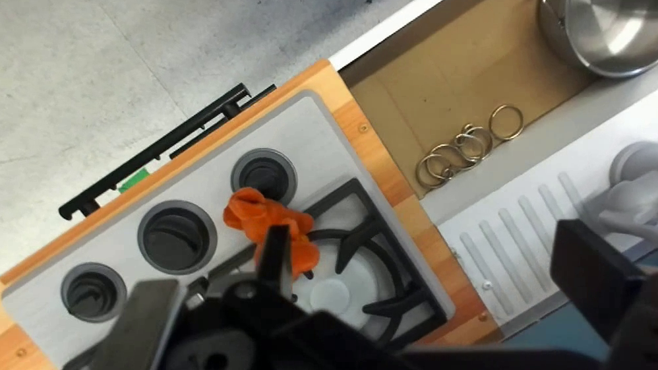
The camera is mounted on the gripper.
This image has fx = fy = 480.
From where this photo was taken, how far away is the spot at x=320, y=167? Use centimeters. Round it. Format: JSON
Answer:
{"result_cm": 36}
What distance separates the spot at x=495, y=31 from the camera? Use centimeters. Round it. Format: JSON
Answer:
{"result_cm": 44}
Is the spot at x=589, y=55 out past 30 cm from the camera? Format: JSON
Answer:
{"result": true}
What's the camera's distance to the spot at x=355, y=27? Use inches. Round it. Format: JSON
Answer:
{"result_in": 36}
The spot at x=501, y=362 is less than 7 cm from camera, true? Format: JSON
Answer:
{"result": false}
